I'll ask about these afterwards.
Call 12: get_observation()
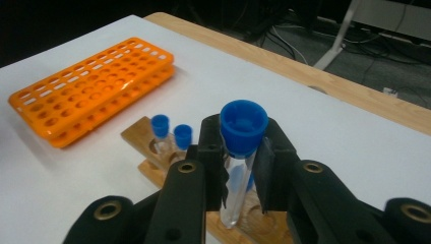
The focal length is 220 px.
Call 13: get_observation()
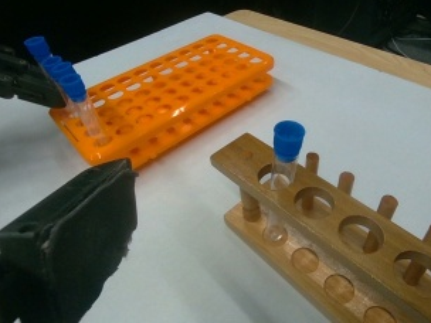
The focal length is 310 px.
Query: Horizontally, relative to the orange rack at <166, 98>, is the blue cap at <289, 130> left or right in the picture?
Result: right
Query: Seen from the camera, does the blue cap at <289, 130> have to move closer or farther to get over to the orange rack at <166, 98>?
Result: farther
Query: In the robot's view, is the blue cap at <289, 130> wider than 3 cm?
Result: Nope
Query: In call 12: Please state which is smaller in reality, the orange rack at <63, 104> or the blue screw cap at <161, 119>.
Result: blue screw cap
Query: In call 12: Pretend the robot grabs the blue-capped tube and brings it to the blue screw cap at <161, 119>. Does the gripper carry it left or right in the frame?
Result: left
